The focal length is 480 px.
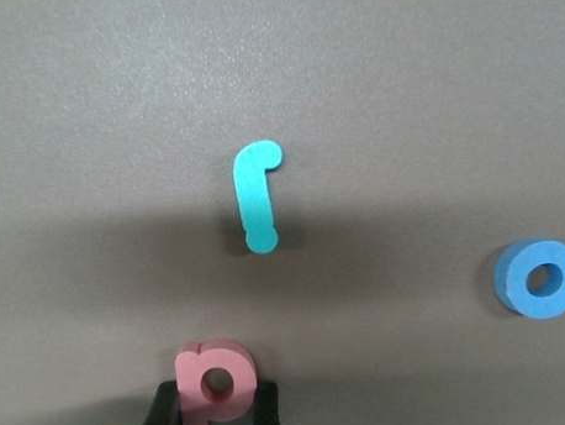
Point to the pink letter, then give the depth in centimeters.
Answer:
[214, 384], 15.3 centimeters

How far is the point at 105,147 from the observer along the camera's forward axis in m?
0.144

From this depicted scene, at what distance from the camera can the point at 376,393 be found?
16.2cm

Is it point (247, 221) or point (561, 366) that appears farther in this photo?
point (561, 366)

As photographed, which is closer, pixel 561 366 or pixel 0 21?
pixel 0 21

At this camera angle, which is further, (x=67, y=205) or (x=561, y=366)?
(x=561, y=366)

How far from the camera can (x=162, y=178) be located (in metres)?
0.147

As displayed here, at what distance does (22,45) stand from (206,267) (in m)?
0.087

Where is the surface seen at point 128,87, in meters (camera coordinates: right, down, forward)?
(-0.047, -0.038, 0.143)

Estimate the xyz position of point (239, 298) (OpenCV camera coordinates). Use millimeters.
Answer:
(-14, 28, 153)

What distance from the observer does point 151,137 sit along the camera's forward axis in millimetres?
146

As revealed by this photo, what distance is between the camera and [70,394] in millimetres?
151

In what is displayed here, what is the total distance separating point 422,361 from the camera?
16.2cm

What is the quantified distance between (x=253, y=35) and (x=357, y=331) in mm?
99

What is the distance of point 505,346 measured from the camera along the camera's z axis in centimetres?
16.5

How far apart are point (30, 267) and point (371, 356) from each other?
0.115m

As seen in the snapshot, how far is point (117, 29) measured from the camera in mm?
141

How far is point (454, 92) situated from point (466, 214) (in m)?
0.039
